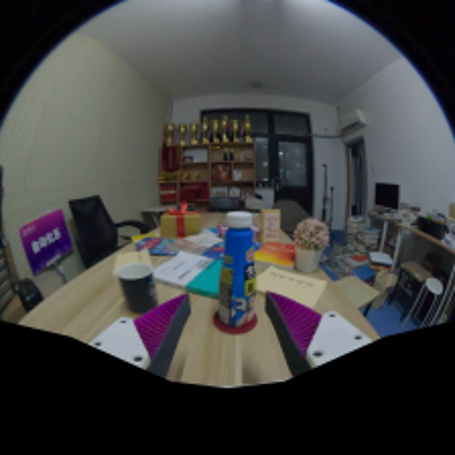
Could you tell me the width of the plastic bottle? A rough figure will do. Reply in plain English.

Close to 5cm.

Estimate how far from the lens the plastic bottle is. A rough figure will do. Reply in plain English.

It's 28cm away.

